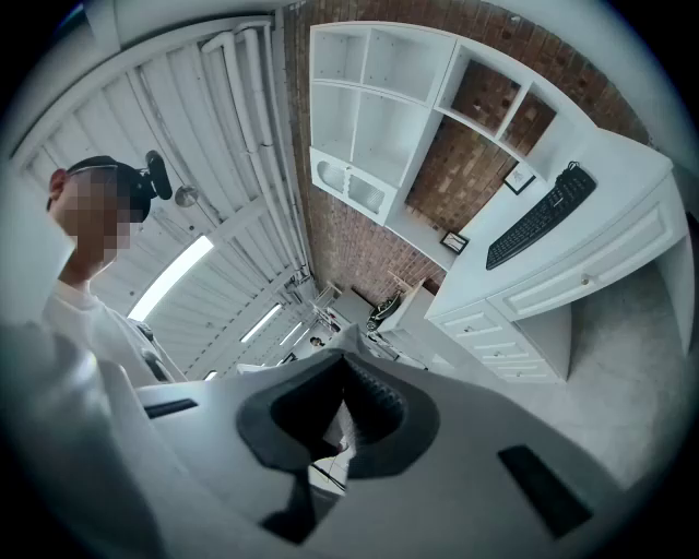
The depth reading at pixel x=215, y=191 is 1.40 m.
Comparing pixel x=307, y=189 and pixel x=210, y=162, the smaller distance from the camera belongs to pixel x=210, y=162.
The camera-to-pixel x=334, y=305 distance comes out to 3.00 m.
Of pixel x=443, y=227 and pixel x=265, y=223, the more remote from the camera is pixel x=265, y=223.
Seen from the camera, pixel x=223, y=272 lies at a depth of 2.21 m.
